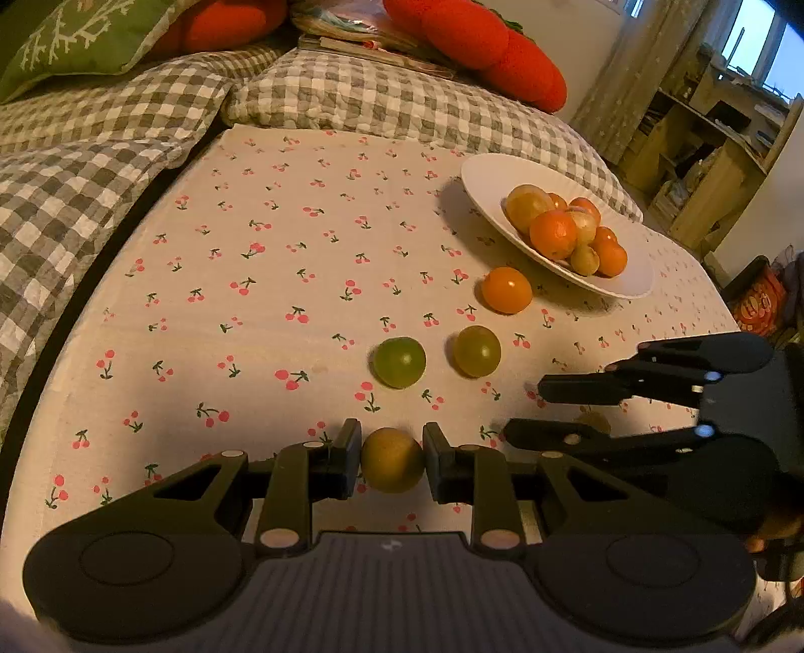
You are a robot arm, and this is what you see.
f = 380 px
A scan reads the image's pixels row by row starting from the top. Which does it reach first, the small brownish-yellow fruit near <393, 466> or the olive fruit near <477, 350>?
The olive fruit
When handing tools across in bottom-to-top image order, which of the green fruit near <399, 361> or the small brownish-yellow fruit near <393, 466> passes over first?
The small brownish-yellow fruit
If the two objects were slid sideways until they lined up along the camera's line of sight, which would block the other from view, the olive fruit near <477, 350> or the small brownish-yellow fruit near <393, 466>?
The small brownish-yellow fruit
